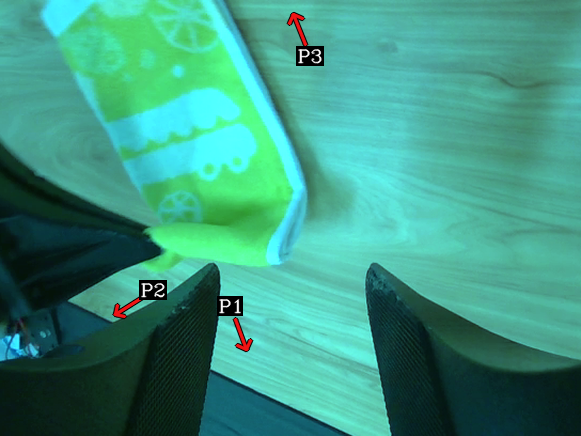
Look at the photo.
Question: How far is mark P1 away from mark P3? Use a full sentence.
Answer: distance from mark P1 to mark P3 is roughly 239 millimetres

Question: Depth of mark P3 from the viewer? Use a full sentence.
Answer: Measured from the camera, mark P3 is 210 millimetres away.

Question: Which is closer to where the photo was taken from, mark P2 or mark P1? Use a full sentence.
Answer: In this photo, of mark P2 and mark P1, the one closer to the camera is mark P1.

